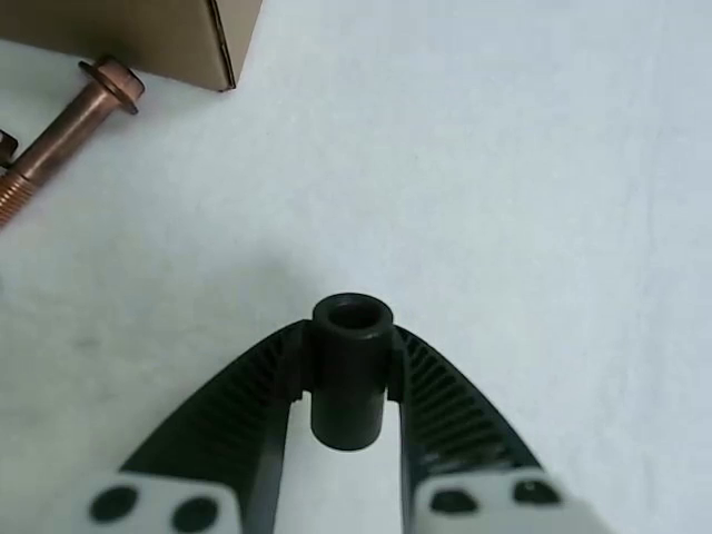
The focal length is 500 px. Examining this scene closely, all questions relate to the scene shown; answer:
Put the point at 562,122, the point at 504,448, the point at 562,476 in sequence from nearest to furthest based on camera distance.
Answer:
the point at 504,448
the point at 562,476
the point at 562,122

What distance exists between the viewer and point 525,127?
0.190 m

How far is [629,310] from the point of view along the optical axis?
177mm

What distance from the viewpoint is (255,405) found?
0.097 meters

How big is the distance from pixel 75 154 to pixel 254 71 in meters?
0.067

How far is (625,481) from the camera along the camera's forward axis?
163 millimetres

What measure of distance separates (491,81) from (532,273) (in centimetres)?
7.6

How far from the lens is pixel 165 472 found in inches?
3.13

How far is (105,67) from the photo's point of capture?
0.157 metres

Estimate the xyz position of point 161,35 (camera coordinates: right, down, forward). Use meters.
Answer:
(-0.063, -0.071, 0.155)

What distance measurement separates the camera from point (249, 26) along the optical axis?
0.179 m

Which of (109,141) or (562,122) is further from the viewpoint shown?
(562,122)

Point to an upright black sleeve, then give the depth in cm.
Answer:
(350,367), 11.9 cm

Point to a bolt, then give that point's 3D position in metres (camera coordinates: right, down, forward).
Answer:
(68, 129), at (-0.094, -0.043, 0.159)

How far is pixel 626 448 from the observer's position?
6.52 inches

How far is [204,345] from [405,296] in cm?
6.7

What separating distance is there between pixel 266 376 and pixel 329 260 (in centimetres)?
6.7

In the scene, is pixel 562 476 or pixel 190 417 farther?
pixel 562 476

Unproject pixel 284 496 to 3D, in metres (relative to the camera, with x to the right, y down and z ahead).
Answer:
(-0.025, 0.069, 0.151)
